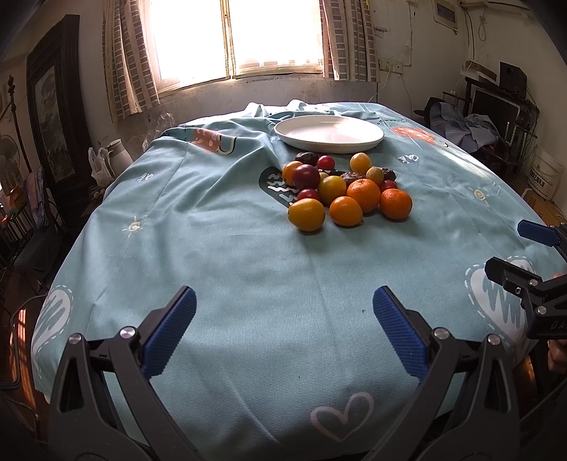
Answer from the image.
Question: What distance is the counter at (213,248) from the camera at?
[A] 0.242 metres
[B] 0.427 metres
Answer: [A] 0.242 metres

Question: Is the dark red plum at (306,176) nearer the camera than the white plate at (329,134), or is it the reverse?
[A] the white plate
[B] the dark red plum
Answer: [B] the dark red plum

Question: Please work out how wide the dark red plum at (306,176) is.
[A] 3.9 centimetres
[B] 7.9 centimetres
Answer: [A] 3.9 centimetres

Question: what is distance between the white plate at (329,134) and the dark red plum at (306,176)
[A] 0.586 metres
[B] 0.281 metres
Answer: [B] 0.281 metres

